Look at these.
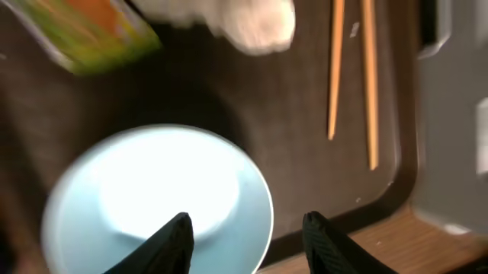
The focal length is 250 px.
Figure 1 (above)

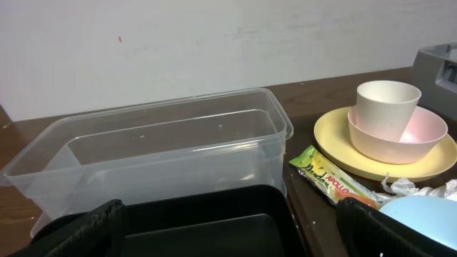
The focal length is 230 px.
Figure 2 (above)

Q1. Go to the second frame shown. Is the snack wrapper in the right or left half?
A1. Right

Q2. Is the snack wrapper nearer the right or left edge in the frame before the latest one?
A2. Left

